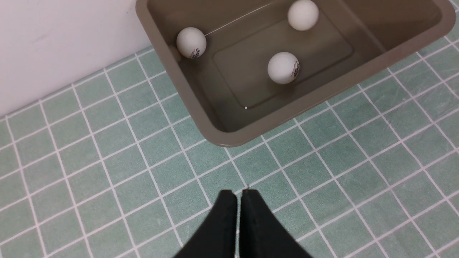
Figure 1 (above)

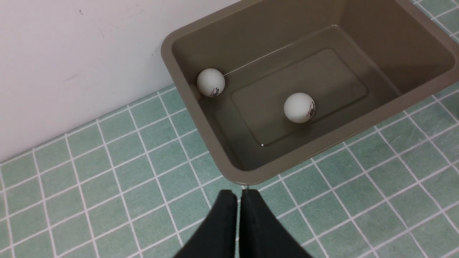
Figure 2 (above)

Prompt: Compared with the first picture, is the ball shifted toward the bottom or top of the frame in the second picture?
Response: Bottom

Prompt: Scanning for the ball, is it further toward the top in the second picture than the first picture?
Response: No

